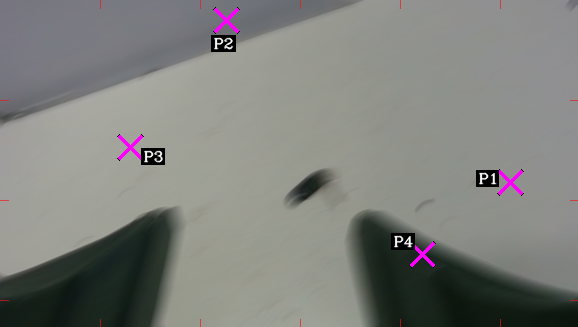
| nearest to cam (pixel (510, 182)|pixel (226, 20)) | Pixel (510, 182) |
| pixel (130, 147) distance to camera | 62.3 cm |
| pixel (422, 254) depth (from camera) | 9.9 cm |
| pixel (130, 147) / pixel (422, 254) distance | 60.8 cm |
